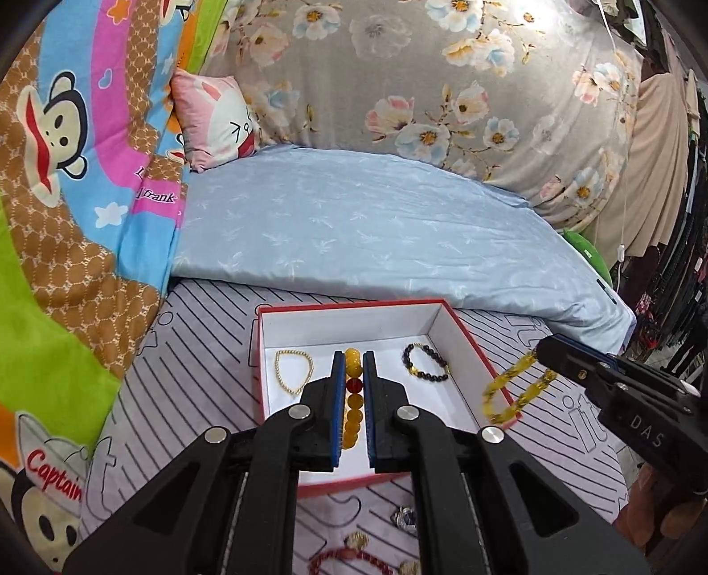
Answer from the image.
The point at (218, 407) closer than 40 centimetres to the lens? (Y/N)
Y
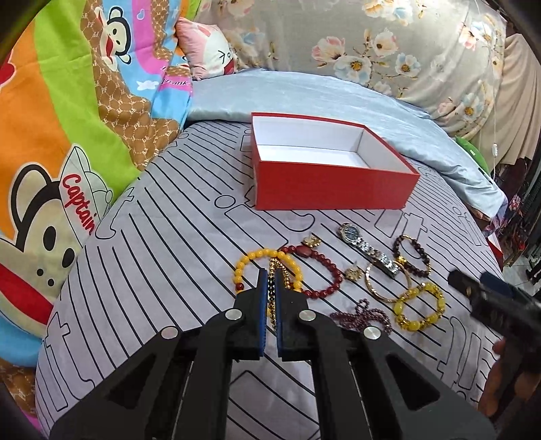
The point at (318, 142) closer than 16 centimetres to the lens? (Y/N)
N
